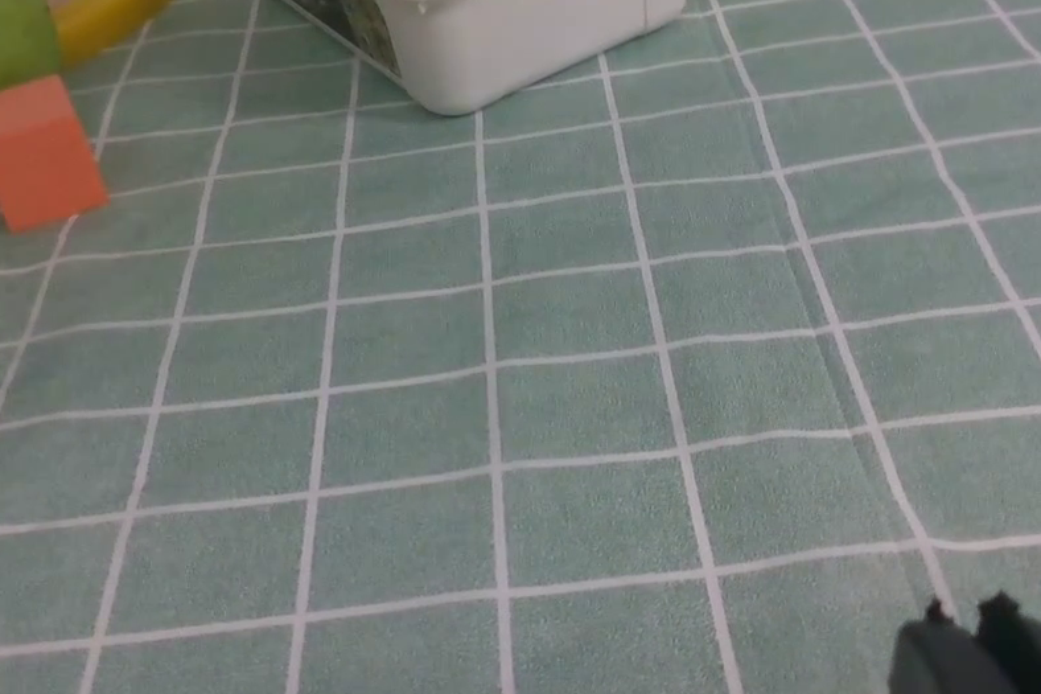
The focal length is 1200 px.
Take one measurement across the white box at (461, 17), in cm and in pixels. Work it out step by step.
True size ≈ 14.8 cm
Opposite edges: (307, 17), (674, 17)
Size in the image = 674 − 307 = 367 px
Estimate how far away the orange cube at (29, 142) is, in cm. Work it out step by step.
True size ≈ 4.7 cm
Opposite edges: (10, 89), (57, 219)
Size in the image = √((57 − 10)² + (219 − 89)²) = 138 px
Depth = focal length × true size / size in the image = 1200 × 4.7 / 138 = 40.9 cm
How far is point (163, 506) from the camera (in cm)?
31.7
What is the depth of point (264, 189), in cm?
42.4
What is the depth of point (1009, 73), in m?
0.412
